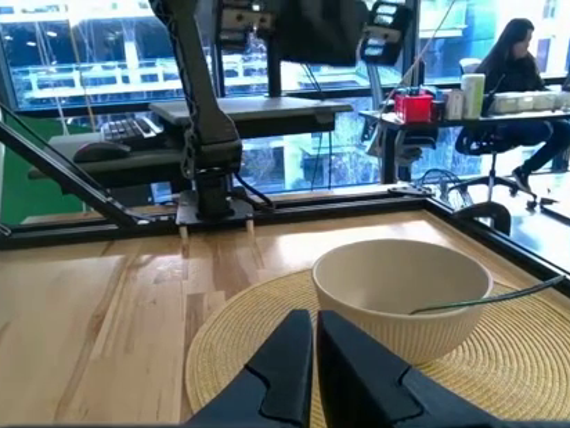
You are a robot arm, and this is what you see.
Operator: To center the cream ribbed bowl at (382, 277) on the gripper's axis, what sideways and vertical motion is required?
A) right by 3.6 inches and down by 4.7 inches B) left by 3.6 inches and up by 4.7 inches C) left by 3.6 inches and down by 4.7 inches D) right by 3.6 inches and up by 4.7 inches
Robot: A
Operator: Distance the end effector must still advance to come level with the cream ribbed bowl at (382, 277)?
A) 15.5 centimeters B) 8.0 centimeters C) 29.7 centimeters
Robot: C
